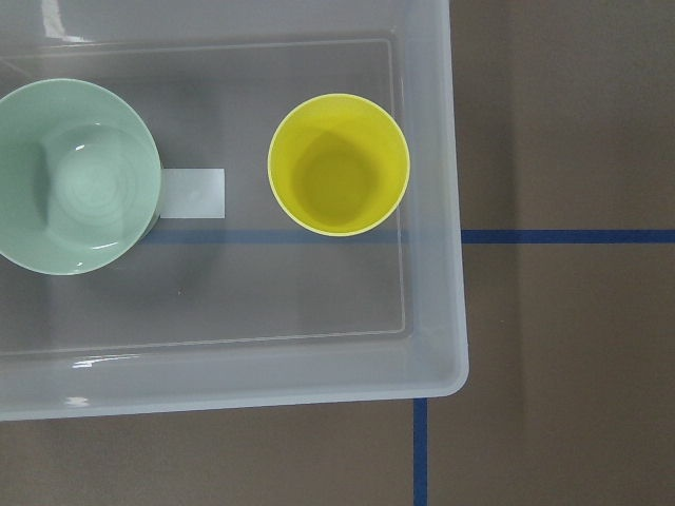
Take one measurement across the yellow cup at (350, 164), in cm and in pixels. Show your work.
Actual size ≈ 7.7 cm
Endpoints: (268, 164), (409, 164)
Size in the image = 409 - 268 = 141 px
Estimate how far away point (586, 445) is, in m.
0.352
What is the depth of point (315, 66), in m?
0.345
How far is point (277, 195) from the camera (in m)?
0.264
